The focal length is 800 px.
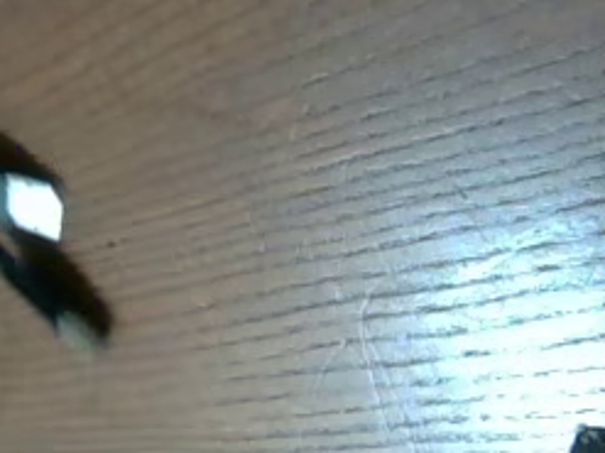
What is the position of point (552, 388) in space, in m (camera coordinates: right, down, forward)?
(0.049, 0.032, 0.165)

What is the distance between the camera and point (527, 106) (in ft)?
0.479

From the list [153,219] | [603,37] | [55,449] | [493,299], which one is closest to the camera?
[603,37]

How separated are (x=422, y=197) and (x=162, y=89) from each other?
2.38 inches

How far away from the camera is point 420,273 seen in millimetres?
167

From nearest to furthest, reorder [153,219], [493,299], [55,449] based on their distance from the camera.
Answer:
[493,299], [153,219], [55,449]

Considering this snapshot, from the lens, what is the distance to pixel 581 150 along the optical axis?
14.6 cm

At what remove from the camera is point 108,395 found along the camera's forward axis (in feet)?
0.715

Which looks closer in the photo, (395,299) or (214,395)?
(395,299)

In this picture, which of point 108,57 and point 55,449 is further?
point 55,449

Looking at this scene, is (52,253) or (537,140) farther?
(52,253)

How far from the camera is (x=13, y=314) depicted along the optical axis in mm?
220

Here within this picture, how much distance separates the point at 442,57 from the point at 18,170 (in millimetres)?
111

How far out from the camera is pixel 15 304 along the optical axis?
0.219 m

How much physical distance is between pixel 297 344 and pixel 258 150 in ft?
0.154

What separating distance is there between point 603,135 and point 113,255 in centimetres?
11.5

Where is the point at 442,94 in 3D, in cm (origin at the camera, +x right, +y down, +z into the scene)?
(2.5, -2.4, 15.1)

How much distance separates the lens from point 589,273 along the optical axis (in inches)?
6.04

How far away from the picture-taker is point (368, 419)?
0.186 metres

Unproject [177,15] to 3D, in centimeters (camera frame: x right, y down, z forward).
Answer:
(-2.6, -4.4, 16.5)

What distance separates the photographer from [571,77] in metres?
0.141

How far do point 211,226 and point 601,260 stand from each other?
8.1 cm

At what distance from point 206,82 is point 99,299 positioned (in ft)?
0.232
